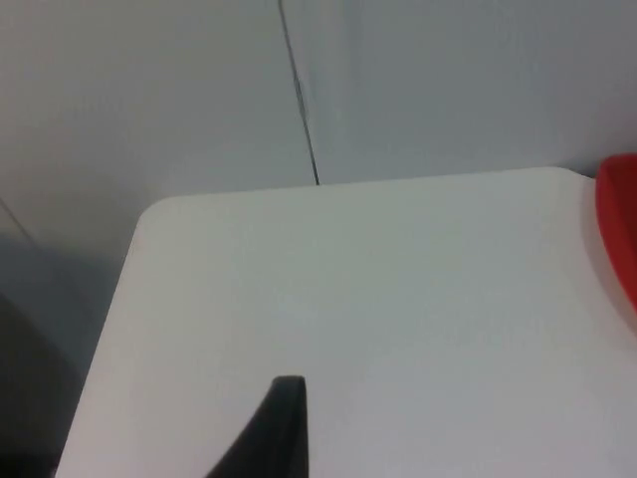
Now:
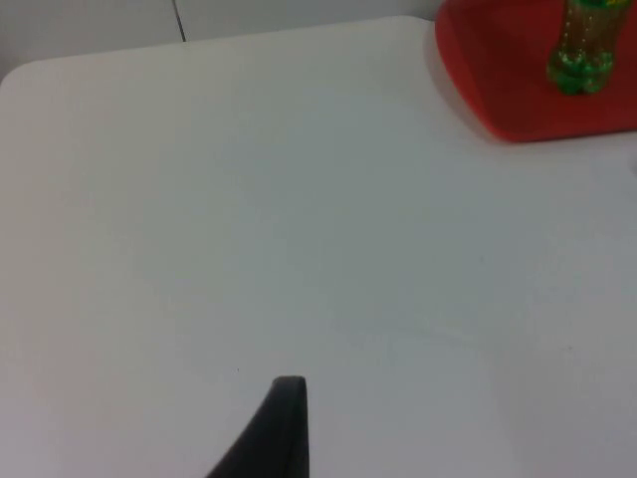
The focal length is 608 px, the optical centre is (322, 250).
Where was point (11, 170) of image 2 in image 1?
[143, 336]
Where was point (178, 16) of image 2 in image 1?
[314, 163]
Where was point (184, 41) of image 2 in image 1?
[317, 184]
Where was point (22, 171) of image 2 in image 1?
[153, 339]
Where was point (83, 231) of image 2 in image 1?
[208, 426]
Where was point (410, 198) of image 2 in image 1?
[566, 431]
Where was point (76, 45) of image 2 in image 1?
[211, 185]
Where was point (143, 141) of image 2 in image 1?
[273, 313]
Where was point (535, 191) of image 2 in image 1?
out of view
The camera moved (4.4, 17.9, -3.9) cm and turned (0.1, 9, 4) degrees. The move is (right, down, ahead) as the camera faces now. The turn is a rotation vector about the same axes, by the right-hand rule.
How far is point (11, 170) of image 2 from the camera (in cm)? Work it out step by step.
In image 1: (143, 336)
Lens distortion: small
Corrected for the turn = (143, 336) rotated by (-0.1, -9, -4) degrees = (40, 359)
Parallax in y = 359 - 170 = 189 px
Pixels from centre = 359 - 250 = 109 px
Depth = (focal length * move down - pixels from centre * move ahead) / parallax = (608 * 17.9 - 109 * (-3.9)) / 189 = (10883.2 - (-425.1)) / 189 = 11308.3 / 189 = 59.8 cm
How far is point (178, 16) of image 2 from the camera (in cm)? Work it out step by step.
In image 1: (314, 163)
Lens distortion: small
Corrected for the turn = (314, 163) rotated by (-0.1, -9, -4) degrees = (211, 167)
Parallax in y = 167 - 16 = 151 px
Pixels from centre = 167 - 250 = -83 px
Depth = (focal length * move down - pixels from centre * move ahead) / parallax = (608 * 17.9 - (-83) * (-3.9)) / 151 = (10883.2 - 323.7) / 151 = 10559.5 / 151 = 69.9 cm
